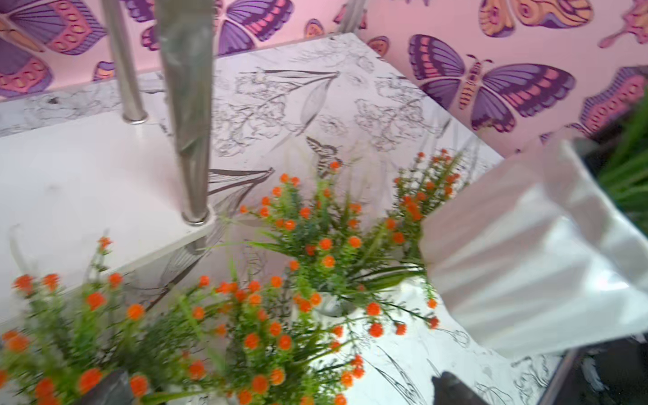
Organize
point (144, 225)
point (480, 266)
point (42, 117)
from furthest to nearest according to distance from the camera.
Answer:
point (42, 117)
point (144, 225)
point (480, 266)

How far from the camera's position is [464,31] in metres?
0.679

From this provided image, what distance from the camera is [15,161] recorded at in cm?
27.5

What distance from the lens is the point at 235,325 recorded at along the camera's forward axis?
0.187 metres

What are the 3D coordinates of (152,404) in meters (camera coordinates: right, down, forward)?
(-0.084, 0.092, 0.134)

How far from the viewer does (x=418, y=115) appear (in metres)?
0.686

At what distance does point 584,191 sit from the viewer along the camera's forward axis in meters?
0.131

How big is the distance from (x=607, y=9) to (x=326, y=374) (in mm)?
673

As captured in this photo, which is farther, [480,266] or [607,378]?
[607,378]

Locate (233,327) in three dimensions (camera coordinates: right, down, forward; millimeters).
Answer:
(-61, 78, 191)

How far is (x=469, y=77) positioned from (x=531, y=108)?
13.1cm

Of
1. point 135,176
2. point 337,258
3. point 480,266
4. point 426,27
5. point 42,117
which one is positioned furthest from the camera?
point 426,27

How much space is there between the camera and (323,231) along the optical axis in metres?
0.251

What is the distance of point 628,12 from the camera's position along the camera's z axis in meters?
0.530

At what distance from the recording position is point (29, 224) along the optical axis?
0.815 feet

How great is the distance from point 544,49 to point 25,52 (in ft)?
2.774

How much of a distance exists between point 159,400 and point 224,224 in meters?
0.263

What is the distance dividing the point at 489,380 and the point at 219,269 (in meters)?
0.346

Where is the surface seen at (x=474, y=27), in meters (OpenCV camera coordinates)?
(0.293, -0.324, 0.666)

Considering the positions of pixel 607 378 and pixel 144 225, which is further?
pixel 607 378

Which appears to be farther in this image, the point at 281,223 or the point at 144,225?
the point at 144,225

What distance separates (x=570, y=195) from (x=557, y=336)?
0.062 metres

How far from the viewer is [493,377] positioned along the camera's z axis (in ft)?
1.271
